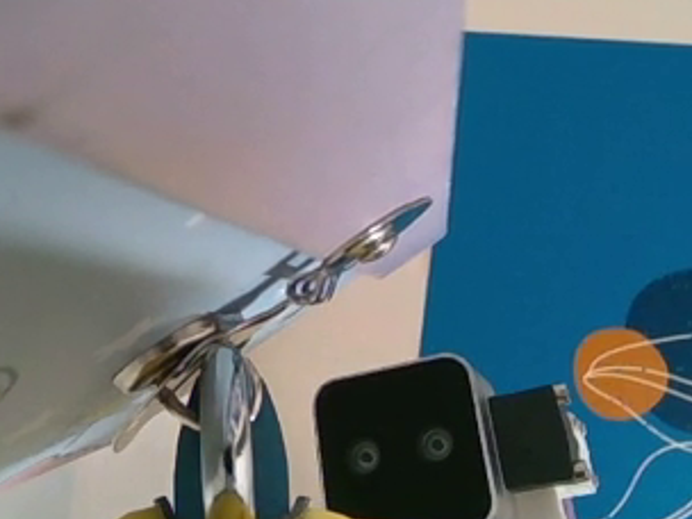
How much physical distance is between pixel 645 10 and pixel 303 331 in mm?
327

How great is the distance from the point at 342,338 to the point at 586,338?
16.5cm

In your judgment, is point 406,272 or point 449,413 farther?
point 406,272

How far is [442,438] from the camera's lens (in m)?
0.219

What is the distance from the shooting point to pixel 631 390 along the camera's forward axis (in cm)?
63.3

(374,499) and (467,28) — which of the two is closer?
(374,499)

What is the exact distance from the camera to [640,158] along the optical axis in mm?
642

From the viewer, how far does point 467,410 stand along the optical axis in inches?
8.65

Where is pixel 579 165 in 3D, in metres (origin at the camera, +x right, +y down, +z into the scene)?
(0.159, -0.066, 0.646)

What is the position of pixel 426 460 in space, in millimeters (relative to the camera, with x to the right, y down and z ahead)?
(19, 48, 218)

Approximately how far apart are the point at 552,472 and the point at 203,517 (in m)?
0.148

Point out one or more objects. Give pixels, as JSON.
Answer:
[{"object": "padlock", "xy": [269, 463]}]

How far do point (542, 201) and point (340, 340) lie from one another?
0.171 metres

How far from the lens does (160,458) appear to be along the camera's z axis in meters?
0.471

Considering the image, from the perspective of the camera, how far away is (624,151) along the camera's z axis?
64.3 cm

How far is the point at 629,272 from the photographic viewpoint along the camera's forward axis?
0.638 meters

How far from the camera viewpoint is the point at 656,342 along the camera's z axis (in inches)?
24.92
